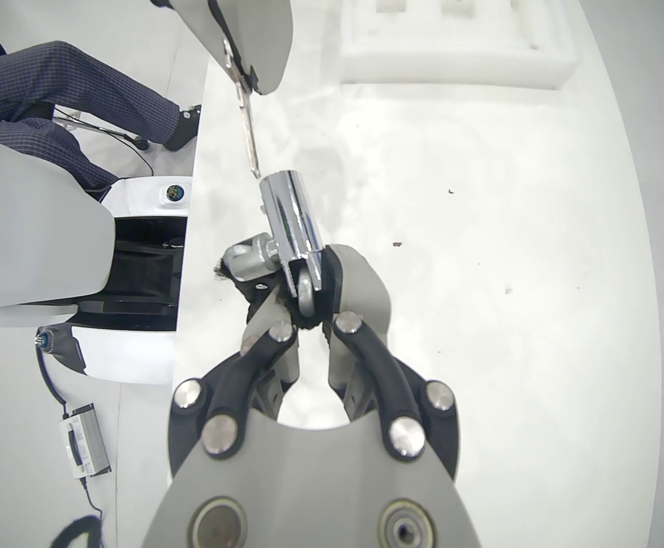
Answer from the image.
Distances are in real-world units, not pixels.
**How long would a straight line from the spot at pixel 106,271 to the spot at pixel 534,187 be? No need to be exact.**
63 centimetres

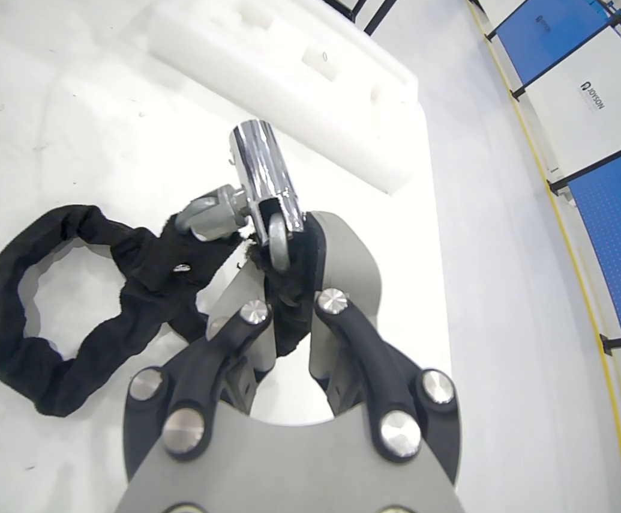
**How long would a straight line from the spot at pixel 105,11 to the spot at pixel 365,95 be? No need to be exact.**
29 centimetres

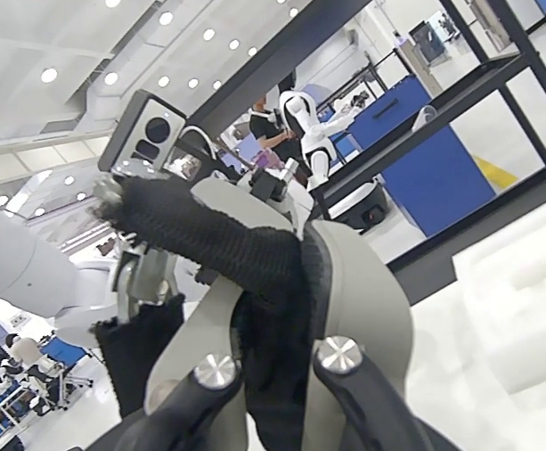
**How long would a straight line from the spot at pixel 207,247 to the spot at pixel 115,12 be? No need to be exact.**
645 centimetres

